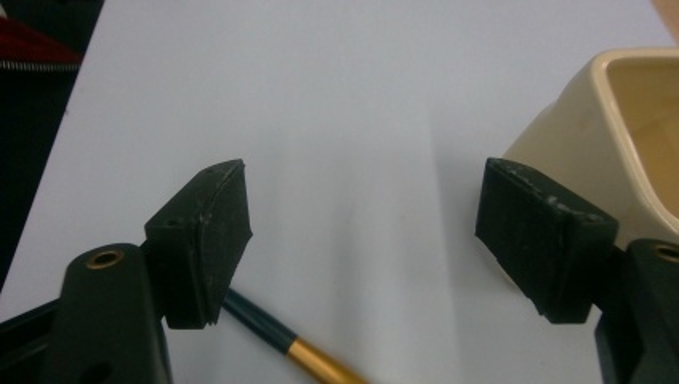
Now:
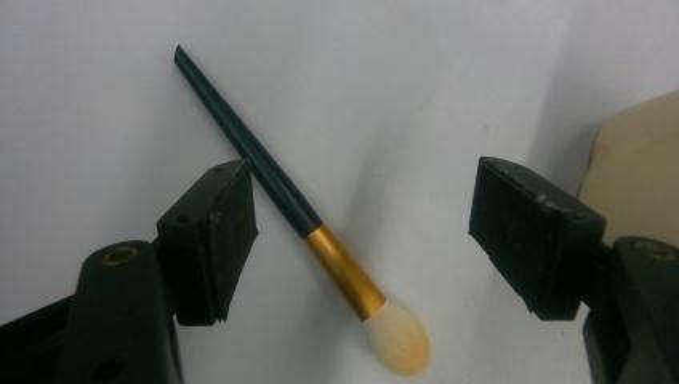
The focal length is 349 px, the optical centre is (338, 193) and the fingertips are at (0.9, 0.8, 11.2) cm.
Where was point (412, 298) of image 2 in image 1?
[396, 376]
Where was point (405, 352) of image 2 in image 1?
out of view
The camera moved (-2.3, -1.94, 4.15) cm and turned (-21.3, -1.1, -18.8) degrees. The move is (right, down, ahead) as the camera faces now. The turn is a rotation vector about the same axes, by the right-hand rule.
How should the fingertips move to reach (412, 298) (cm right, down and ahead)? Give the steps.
Match in image 1: (396, 376)
Lens distortion: small
With the camera's turn undone = (396, 376) rotated by (21.3, 1.1, 18.8) degrees = (360, 243)
Parallax in y = 243 - 298 = -55 px
Pixels from centre = 243 - 193 = 50 px
Depth = (focal length × move down - pixels from centre × move ahead) / parallax = (349 × (-1.94) - 50 × 4.15) / (-55) = (-677.06 - 207.5) / (-55) = -884.56 / (-55) = 16.1 cm
Right of the camera = (x - centre x) × depth / focal length = (412 - 338) × 16.1 / 349 = 3.4 cm
Down from the camera = (y - centre y) × depth / focal length = (298 - 193) × 16.1 / 349 = 4.8 cm
From the fingertips = (right, down, depth) - fingertips = (3.4, 4.8, 16.1) - (0.9, 0.8, 11.2) = (2.5, 4.0, 4.9) cm
Would the fingertips close on that exact spot? no
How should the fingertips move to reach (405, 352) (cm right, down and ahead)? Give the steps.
Match in image 1: out of view, so can't triangulate
Depth ≈ 15.2 cm
Right of the camera = (x - centre x) × depth / focal length = (405 - 338) × 15.2 / 349 = 2.9 cm
Down from the camera = (y - centre y) × depth / focal length = (352 - 193) × 15.2 / 349 = 6.9 cm
From the fingertips = (right, down, depth) - fingertips = (2.9, 6.9, 15.2) - (0.9, 0.8, 11.2) = (2.0, 6.1, 4.0) cm
Would the fingertips close on that exact spot? no
